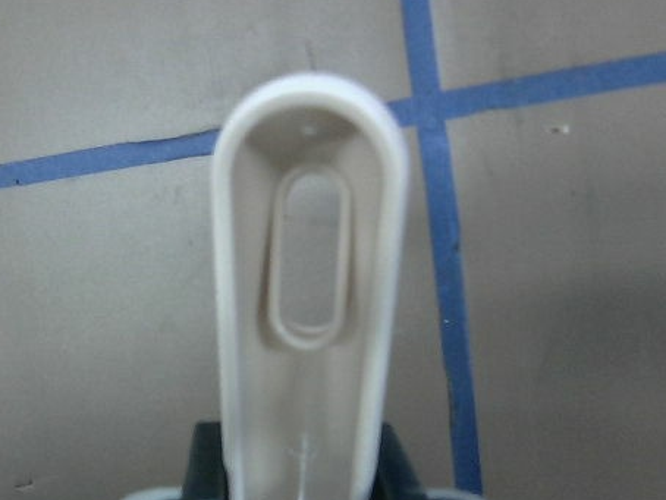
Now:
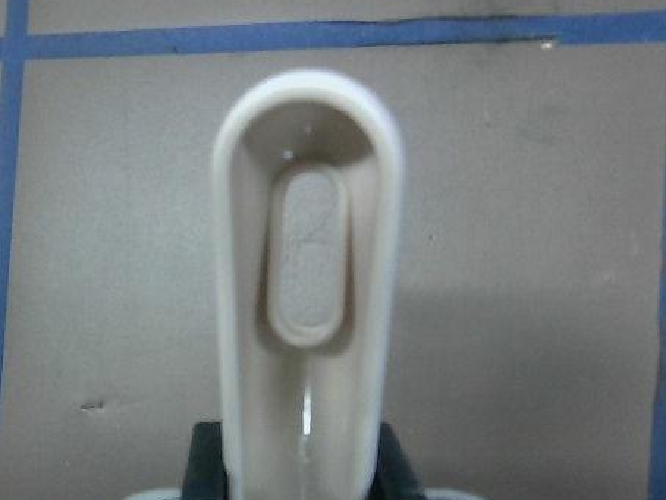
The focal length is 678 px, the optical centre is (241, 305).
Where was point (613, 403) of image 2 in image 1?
[417, 434]
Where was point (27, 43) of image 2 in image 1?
out of view
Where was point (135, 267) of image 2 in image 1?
[32, 373]
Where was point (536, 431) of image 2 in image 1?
hidden
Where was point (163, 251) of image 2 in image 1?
[50, 356]
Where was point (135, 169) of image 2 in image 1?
[11, 290]
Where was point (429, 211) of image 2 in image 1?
hidden
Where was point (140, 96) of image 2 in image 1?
[0, 226]
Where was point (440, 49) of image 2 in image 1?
hidden
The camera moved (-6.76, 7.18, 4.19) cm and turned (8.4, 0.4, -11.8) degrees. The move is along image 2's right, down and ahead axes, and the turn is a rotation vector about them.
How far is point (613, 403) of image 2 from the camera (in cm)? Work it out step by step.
Match in image 1: (417, 434)
Lens distortion: small
Without the rotation = (417, 434) rotated by (-8.4, -0.4, 11.8) degrees = (378, 575)
Shift in x = 378 - 613 = -235 px
Pixels from centre = 378 - 241 = 137 px
Depth = (focal length · move right - pixels from centre · move ahead) / shift = (678 · (-6.76) - 137 · 4.19) / (-235) = (-4583.28 - 574.03) / (-235) = -5157.31 / (-235) = 21.9 cm
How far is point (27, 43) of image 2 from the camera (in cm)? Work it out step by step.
Match in image 1: out of view, so can't triangulate
Depth by eye ≈ 29.0 cm
